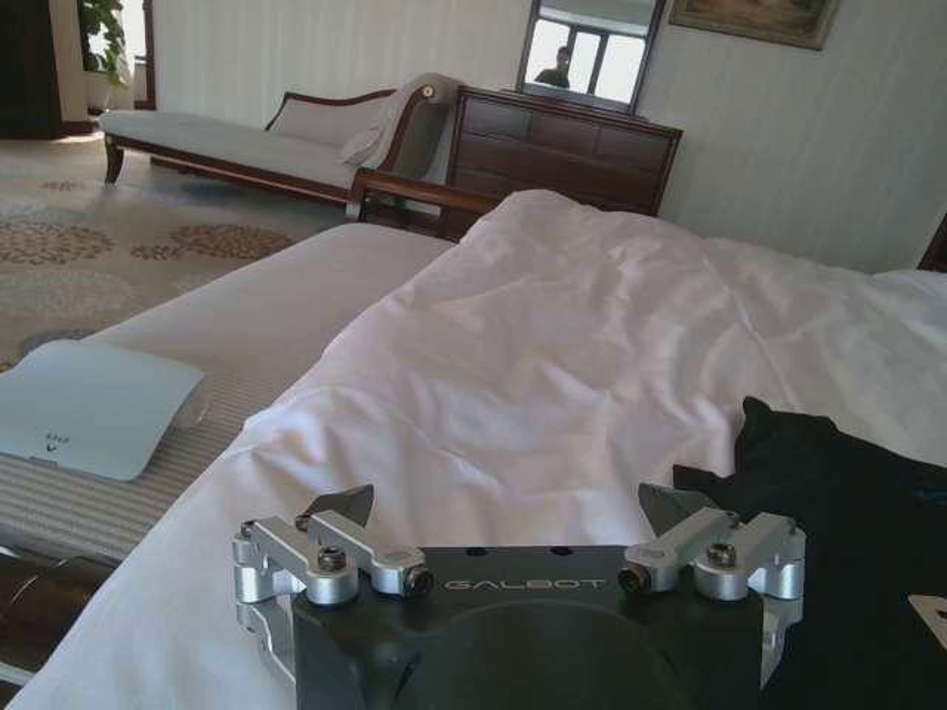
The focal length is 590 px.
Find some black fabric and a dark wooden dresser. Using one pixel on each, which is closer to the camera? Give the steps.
Black fabric: pixel (869, 506), depth ≈ 47.5 cm
Dark wooden dresser: pixel (518, 141), depth ≈ 304.7 cm
Comparison: 47.5 < 304.7
Answer: black fabric
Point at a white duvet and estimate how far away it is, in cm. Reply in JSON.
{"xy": [580, 351], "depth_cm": 67.0}
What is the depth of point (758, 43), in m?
3.09
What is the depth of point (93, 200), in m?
2.90
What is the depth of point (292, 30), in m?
3.49
